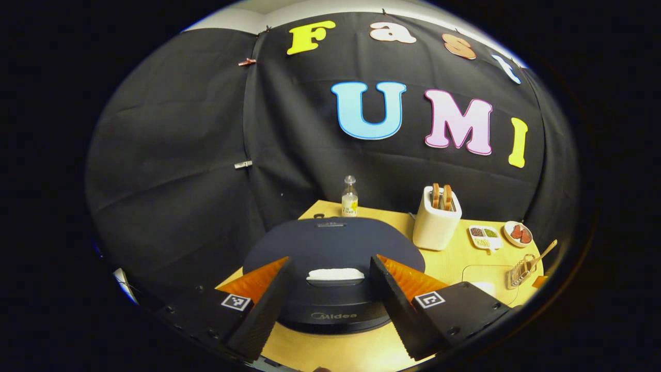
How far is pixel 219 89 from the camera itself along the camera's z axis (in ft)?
1.766

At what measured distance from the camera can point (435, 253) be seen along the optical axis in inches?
16.29

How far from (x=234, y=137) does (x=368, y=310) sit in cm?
93.8

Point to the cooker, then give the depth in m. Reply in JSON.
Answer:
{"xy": [330, 268], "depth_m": 0.149}

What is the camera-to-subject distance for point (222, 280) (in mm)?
660

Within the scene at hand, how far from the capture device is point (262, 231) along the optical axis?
0.941 meters

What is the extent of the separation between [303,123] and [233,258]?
926mm

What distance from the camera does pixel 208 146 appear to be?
595 millimetres

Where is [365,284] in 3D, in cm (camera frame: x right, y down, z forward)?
(3.3, 9.9, 12.6)

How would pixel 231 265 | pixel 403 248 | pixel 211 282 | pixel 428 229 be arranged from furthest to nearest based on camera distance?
pixel 231 265
pixel 211 282
pixel 428 229
pixel 403 248

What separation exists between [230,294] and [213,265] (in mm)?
889

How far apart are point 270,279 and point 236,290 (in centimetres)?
3.1

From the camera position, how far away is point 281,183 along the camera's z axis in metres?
0.884

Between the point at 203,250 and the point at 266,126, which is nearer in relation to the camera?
the point at 203,250

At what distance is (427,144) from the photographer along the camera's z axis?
0.597m

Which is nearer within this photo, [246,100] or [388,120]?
[388,120]

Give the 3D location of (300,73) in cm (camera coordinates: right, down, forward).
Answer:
(-15.1, -67.7, 64.1)

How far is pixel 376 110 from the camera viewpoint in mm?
619
